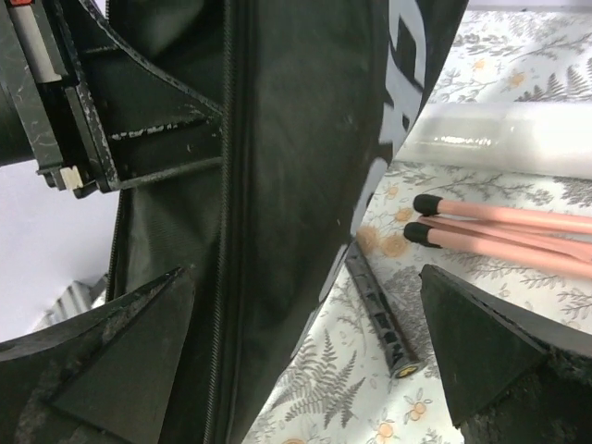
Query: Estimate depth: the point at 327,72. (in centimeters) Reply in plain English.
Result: About 15.4 cm from the camera.
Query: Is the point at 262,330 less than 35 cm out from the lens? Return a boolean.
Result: true
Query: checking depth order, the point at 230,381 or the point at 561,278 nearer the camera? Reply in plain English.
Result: It's the point at 230,381.
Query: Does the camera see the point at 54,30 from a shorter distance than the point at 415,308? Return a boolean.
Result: true
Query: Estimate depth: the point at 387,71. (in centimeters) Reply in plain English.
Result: 15.7 cm, roughly.
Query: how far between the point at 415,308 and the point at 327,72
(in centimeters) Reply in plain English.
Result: It's about 29.4 cm.
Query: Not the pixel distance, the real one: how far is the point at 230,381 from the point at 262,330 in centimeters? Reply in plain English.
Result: Just about 2.7 cm.
